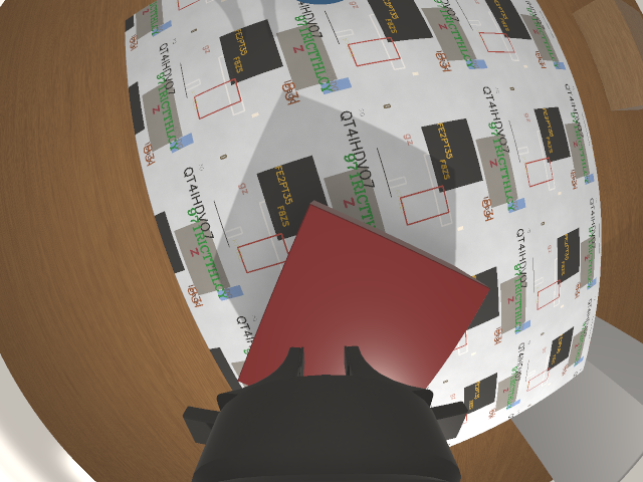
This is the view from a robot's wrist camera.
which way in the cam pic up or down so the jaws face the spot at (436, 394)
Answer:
down
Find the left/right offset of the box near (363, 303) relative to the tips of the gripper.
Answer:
right 2.9 cm
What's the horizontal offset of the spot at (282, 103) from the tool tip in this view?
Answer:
left 3.8 cm
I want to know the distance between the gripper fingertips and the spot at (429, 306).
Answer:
11.0 cm
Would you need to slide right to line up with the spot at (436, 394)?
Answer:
yes
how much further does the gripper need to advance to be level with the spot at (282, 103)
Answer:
14.4 cm
